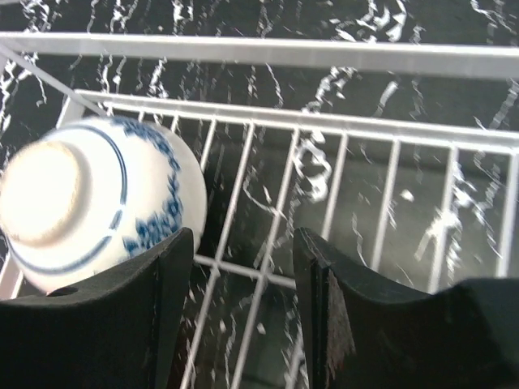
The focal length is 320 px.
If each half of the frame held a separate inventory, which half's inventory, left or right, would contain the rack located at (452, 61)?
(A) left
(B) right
(B)
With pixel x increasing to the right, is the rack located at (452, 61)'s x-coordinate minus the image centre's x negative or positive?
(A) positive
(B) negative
(A)
